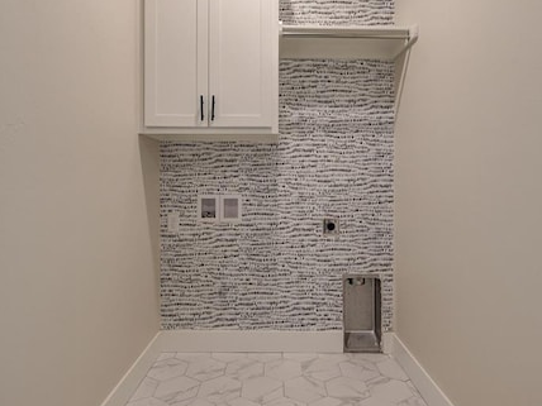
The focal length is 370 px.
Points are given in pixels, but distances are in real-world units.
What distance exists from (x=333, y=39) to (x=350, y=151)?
67 centimetres

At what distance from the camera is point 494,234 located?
1.21m

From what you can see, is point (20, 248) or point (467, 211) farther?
point (467, 211)

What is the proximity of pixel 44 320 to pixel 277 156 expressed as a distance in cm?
151

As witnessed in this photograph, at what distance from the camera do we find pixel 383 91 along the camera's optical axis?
228 centimetres

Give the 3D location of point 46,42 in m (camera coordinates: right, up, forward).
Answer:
(-0.69, 0.50, 1.13)

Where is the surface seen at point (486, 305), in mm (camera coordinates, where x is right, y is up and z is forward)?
(740, -348, 1271)

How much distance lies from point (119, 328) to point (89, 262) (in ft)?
1.50

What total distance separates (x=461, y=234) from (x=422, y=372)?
805 millimetres

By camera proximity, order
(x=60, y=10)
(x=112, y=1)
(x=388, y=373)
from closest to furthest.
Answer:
1. (x=60, y=10)
2. (x=112, y=1)
3. (x=388, y=373)

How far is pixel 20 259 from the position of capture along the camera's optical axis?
106cm

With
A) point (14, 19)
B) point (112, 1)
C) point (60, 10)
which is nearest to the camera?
point (14, 19)

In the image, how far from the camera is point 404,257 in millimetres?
2141

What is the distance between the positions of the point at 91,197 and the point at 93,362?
636 millimetres

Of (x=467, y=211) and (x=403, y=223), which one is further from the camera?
(x=403, y=223)

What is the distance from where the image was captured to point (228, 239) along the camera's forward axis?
2348 mm

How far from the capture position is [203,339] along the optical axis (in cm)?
235

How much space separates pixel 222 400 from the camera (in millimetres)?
1807

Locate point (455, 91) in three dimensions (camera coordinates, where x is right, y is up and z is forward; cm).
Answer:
(76, 46, 148)

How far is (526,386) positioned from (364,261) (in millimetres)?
1264

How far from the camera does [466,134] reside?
54.8 inches

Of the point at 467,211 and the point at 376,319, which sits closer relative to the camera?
the point at 467,211

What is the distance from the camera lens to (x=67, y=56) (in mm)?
1251
